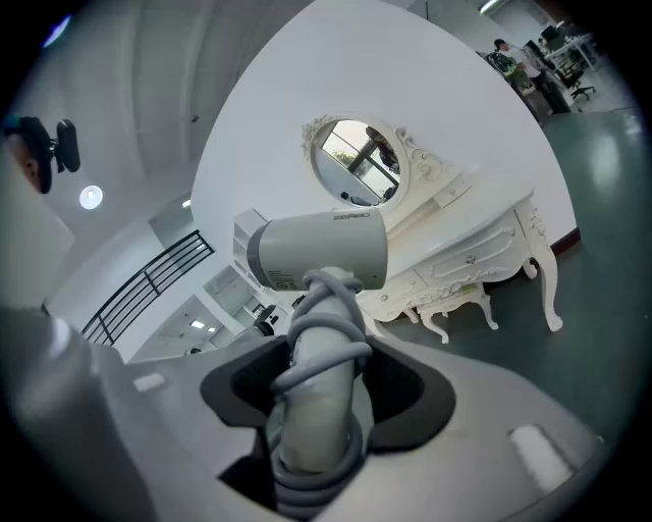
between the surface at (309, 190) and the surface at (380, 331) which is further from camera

The surface at (309, 190).

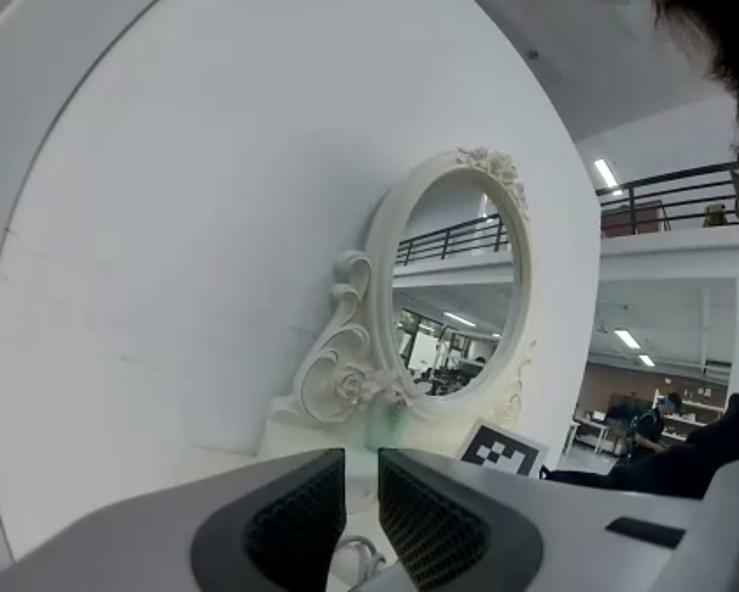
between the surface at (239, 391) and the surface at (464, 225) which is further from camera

The surface at (464, 225).

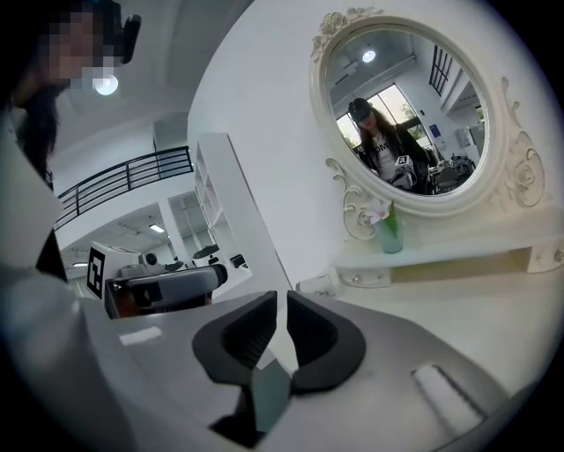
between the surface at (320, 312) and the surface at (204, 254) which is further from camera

The surface at (204, 254).

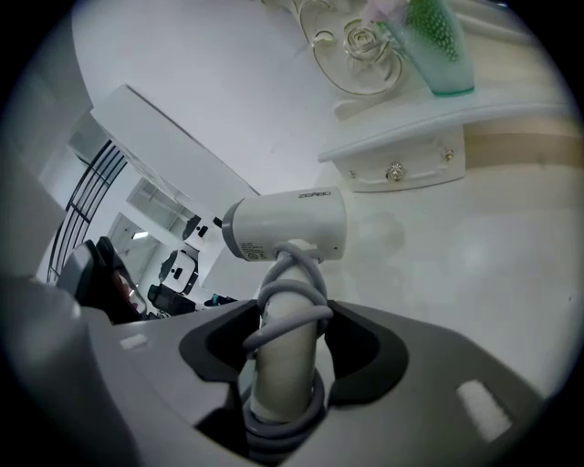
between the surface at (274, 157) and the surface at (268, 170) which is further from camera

The surface at (268, 170).

